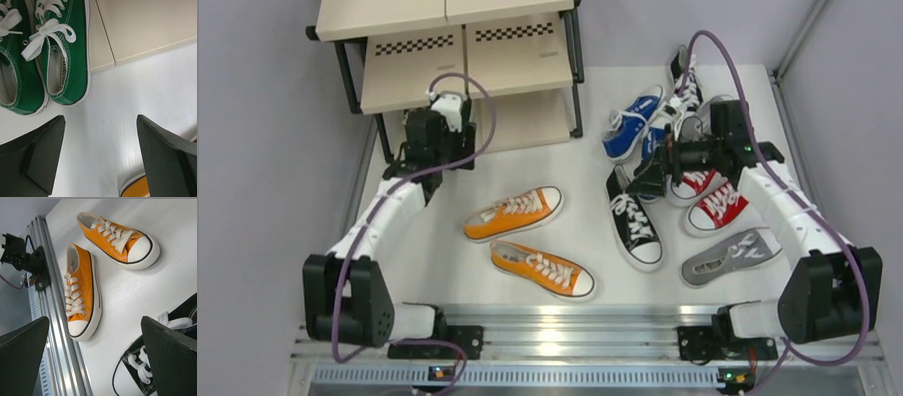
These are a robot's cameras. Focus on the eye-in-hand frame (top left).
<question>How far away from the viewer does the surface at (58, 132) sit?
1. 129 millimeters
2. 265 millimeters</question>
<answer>1</answer>
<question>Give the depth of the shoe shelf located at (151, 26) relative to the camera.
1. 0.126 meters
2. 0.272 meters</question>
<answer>2</answer>
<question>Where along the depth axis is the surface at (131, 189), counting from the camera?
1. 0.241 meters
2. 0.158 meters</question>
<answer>1</answer>
